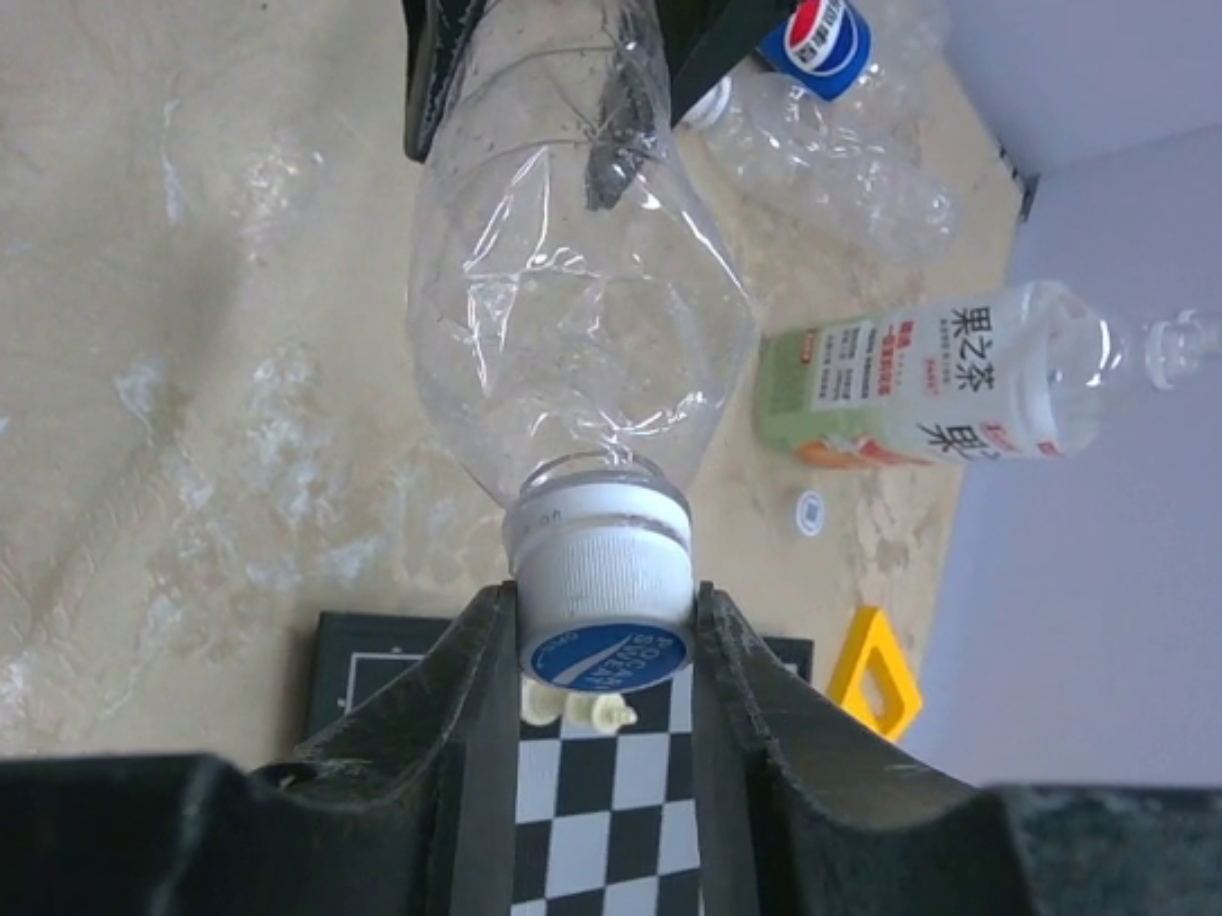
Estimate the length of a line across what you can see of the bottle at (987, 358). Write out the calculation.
Real span ≈ 8.1 cm
Endpoints: (984, 298), (993, 458)
Apparent span = √((993 - 984)² + (458 - 298)²) = 160 px
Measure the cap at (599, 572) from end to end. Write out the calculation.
Real span ≈ 3.5 cm
Endpoints: (593, 475), (608, 691)
Apparent span = √((608 - 593)² + (691 - 475)²) = 217 px
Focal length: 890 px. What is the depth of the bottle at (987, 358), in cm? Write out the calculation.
Distance = focal length · real span / apparent span = 890 · 8.1 / 160 = 45.1 cm
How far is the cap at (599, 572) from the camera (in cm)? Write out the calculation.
Distance = focal length · real span / apparent span = 890 · 3.5 / 217 = 14.4 cm
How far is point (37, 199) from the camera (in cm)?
28.6
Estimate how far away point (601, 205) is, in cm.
15.9
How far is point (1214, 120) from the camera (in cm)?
74.9
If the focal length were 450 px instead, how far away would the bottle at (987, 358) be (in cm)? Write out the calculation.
Distance = focal length · real span / apparent span = 450 · 8.1 / 160 = 22.8 cm
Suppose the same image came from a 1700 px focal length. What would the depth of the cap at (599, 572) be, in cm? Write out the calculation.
Distance = focal length · real span / apparent span = 1700 · 3.5 / 217 = 27.4 cm
